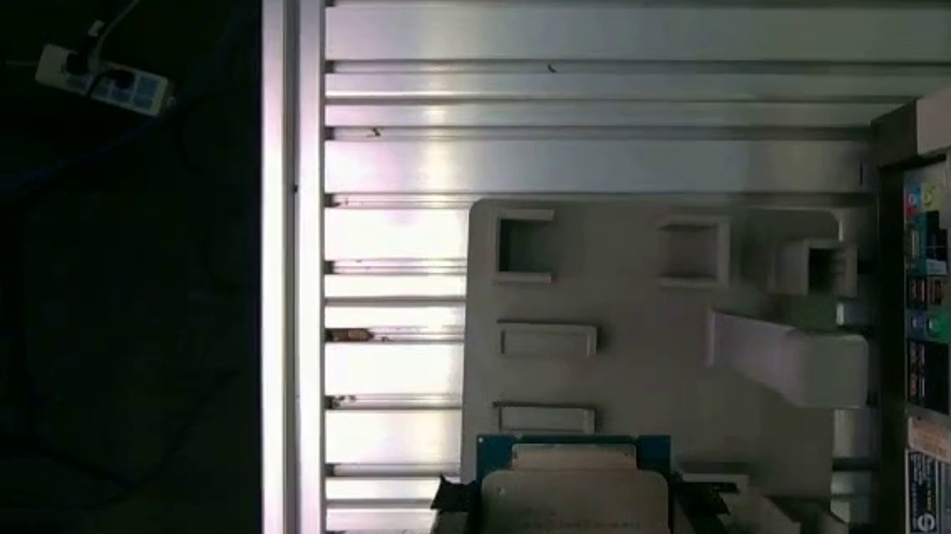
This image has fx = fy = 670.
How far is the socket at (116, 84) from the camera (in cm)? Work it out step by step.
Actual size ≈ 24.1 cm
Edge pixels: (38, 62), (169, 100)
Size in the image = sqrt((169 - 38)^2 + (100 - 62)^2) = 136 px
Depth = focal length * actual size / size in the image = 670 * 24.1 / 136 = 118.7 cm
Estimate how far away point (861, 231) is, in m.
0.39
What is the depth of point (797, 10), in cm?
39.5
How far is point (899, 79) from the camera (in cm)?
39.5
